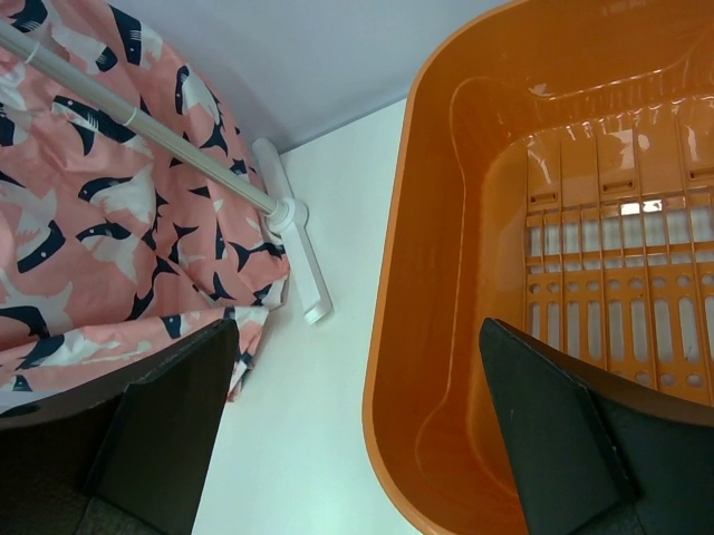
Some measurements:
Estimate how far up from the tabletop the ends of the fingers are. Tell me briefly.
The fingertips are 11 inches off the tabletop.
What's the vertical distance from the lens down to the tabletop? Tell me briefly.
The camera is 16 inches above the tabletop.
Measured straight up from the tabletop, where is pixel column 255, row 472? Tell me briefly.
Measured up from the tabletop, pixel column 255, row 472 is at 0 inches.
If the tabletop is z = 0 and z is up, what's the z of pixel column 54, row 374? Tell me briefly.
Pixel column 54, row 374 is 9 inches above the tabletop.
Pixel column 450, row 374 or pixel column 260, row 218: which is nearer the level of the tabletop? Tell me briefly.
Of pixel column 450, row 374 and pixel column 260, row 218, pixel column 260, row 218 is lower.
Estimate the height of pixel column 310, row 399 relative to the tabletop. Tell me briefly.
Pixel column 310, row 399 is 0 inches above the tabletop.
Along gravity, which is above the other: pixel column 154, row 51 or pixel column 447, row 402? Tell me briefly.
The one that's higher is pixel column 154, row 51.
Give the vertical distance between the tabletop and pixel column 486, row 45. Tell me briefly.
Pixel column 486, row 45 is 6 inches above the tabletop.
